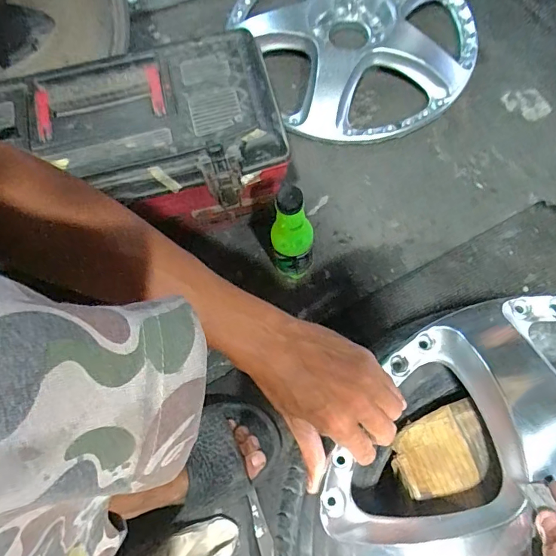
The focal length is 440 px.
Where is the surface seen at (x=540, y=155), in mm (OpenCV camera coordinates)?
(422, -198, 716)

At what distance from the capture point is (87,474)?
138 millimetres

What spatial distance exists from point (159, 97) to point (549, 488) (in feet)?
1.824

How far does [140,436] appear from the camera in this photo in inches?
5.69

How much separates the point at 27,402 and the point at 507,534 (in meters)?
0.346

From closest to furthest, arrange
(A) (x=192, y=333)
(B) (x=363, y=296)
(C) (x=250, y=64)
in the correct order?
(A) (x=192, y=333), (C) (x=250, y=64), (B) (x=363, y=296)

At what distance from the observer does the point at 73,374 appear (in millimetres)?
132

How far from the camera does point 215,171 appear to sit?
54.0 centimetres

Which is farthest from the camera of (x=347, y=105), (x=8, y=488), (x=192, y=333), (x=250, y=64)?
(x=347, y=105)

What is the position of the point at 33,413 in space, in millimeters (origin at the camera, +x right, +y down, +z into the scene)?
(-69, 38, 125)

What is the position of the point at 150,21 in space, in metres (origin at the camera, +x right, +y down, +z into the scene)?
(-0.249, -0.501, 0.868)

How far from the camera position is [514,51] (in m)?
0.776

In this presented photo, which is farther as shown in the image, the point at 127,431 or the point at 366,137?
the point at 366,137

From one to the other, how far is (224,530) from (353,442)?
306 millimetres

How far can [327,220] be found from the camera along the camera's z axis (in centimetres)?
68.9

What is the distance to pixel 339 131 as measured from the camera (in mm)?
723

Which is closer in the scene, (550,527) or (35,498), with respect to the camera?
(35,498)

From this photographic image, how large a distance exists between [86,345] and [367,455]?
11.71 inches

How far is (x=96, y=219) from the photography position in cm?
28.9

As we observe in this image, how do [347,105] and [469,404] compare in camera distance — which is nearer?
[469,404]

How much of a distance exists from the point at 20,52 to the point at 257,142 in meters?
0.632

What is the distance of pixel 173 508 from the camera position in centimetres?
50.3

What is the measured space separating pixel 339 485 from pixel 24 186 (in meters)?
0.327
